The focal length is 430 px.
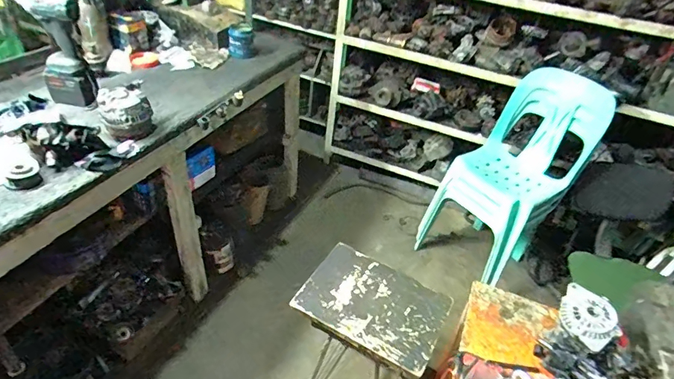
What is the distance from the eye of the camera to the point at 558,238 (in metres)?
2.152

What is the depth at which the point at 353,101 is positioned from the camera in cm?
243.5

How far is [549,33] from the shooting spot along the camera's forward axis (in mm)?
2182

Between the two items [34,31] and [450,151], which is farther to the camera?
[450,151]

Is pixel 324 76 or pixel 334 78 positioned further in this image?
pixel 324 76

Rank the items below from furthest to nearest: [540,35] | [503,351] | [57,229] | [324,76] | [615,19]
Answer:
[324,76], [540,35], [615,19], [503,351], [57,229]

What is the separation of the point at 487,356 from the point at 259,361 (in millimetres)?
847

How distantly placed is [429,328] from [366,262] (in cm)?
27.4

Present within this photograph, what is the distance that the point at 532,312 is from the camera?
1.307 m

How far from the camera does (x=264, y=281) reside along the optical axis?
192.1cm

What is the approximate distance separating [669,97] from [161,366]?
235.6 cm

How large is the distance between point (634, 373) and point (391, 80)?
1.738 m

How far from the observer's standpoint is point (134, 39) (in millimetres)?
1521

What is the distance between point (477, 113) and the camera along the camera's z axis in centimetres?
233.5

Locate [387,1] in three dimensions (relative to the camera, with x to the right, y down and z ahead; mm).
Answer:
(266, -994, 2252)

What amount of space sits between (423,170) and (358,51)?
0.778m

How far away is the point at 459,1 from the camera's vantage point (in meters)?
2.171

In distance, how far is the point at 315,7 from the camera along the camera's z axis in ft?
8.326

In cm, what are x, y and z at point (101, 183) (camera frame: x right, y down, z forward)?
(-57.6, -1.4, 104.2)

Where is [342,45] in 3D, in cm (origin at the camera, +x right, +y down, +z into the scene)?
(3.1, -78.5, 233.3)

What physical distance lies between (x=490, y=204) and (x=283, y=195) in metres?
1.001

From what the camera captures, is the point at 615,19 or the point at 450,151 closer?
the point at 615,19

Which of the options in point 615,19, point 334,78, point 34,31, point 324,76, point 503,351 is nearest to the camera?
point 503,351
